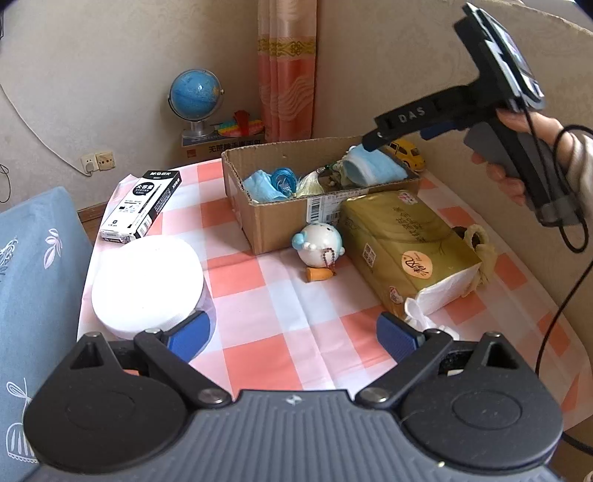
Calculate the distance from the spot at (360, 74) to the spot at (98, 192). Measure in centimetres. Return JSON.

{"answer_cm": 128.1}

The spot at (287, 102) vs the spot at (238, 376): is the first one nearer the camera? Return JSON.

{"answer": false}

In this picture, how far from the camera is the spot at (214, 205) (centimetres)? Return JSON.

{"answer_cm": 37.5}

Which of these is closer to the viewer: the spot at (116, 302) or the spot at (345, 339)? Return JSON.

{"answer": "spot at (116, 302)"}

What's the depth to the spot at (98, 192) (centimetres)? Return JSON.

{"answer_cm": 111.8}

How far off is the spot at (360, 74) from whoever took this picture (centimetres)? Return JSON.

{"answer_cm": 58.9}

